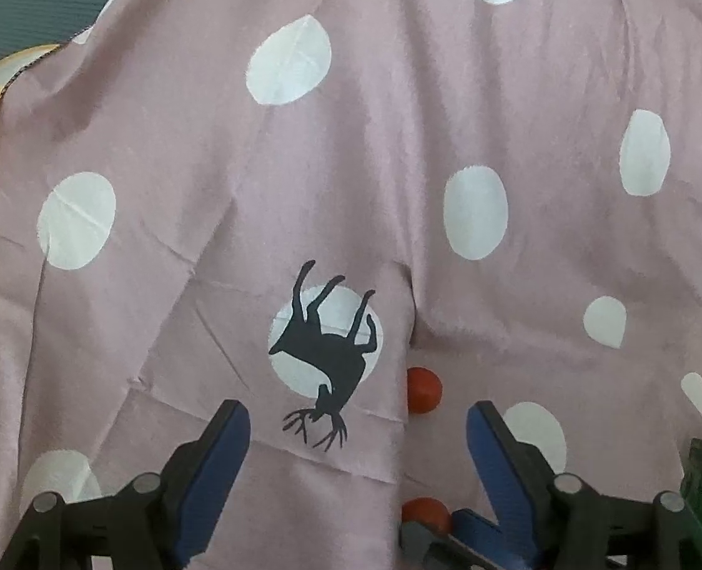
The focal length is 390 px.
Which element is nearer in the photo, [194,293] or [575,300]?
[194,293]

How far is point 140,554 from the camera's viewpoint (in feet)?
0.165

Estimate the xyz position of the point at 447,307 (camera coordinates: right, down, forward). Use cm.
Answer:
(6.5, 1.5, 25.1)

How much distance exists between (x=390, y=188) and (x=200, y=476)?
20.5 cm

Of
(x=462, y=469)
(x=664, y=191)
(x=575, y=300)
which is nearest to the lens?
(x=462, y=469)

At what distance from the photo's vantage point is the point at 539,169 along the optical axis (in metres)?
0.268

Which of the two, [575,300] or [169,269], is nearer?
[169,269]

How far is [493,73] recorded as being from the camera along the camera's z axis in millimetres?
235

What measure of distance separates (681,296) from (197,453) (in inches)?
17.71

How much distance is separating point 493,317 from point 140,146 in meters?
0.277

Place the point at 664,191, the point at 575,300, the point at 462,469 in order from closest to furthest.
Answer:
the point at 462,469
the point at 664,191
the point at 575,300

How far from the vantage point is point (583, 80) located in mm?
220

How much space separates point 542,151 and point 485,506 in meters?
0.259

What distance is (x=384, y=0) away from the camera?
0.209 meters

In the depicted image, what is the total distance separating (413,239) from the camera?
0.237 m

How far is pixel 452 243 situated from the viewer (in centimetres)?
27.1

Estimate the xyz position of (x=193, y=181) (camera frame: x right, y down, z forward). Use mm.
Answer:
(-104, -69, 232)

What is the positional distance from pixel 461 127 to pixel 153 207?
21.8cm

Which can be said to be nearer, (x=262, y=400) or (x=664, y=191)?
(x=262, y=400)

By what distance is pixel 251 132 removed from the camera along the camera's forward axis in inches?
9.16

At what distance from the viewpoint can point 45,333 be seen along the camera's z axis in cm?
18.3

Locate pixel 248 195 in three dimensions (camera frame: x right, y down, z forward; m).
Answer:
(-0.066, -0.058, 0.236)

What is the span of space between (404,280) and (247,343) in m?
0.105
